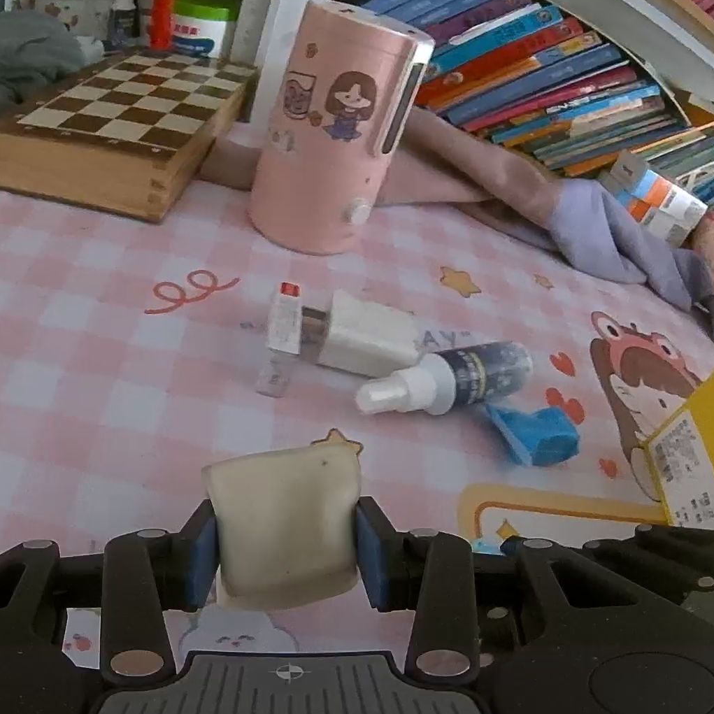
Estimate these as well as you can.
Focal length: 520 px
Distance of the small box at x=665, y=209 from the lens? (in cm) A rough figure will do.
around 50 centimeters
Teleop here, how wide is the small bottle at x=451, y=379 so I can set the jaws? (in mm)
around 30 millimeters
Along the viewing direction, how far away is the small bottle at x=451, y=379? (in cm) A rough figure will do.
around 26 centimeters
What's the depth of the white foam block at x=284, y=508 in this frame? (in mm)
around 139 millimeters
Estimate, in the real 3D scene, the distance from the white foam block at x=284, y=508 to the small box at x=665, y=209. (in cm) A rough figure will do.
around 63 centimeters
